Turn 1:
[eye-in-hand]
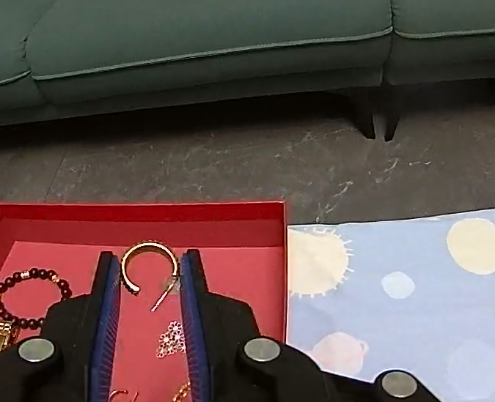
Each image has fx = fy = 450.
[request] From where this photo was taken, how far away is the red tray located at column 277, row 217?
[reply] approx. 12.6 inches
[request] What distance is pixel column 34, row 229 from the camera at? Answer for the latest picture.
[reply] approx. 13.7 inches
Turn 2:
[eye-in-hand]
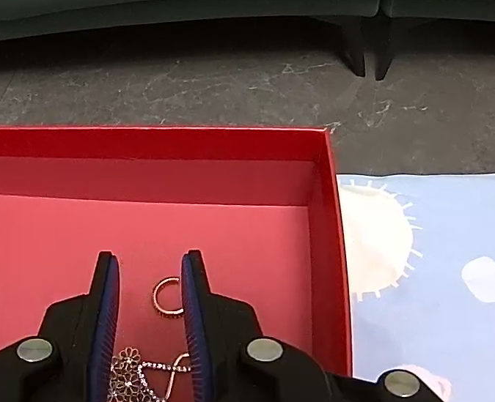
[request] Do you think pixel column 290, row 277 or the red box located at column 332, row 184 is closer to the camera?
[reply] the red box located at column 332, row 184
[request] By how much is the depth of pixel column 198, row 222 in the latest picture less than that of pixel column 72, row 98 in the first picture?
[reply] 24.7 inches
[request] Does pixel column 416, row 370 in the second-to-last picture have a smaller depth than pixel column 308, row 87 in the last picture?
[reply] yes
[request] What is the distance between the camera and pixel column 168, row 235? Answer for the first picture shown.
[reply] approx. 13.3 inches
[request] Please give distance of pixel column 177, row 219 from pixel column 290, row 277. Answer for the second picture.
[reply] approx. 2.3 inches
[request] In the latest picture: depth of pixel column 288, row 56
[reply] approx. 35.8 inches
